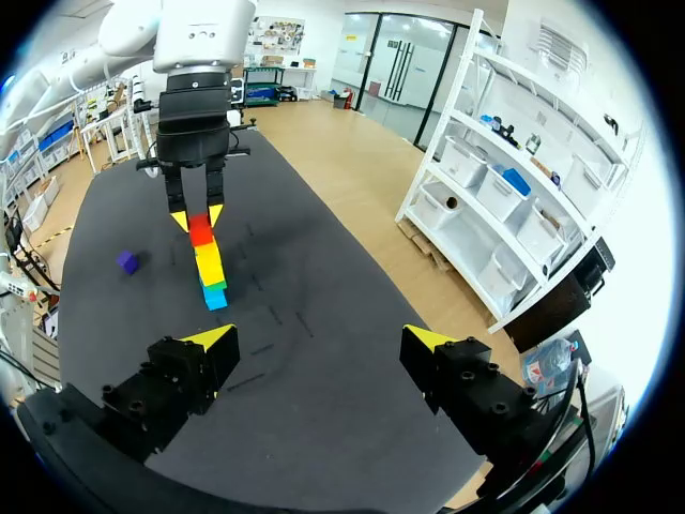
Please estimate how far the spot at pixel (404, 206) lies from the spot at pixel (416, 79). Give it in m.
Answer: About 2.26 metres, straight-line.
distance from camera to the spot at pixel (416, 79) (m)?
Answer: Roughly 2.31 metres.
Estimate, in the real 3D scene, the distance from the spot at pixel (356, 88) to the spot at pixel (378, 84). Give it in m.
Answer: Estimated: 0.44 metres.
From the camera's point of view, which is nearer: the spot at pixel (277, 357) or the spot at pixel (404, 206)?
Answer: The spot at pixel (277, 357) is nearer the lens.
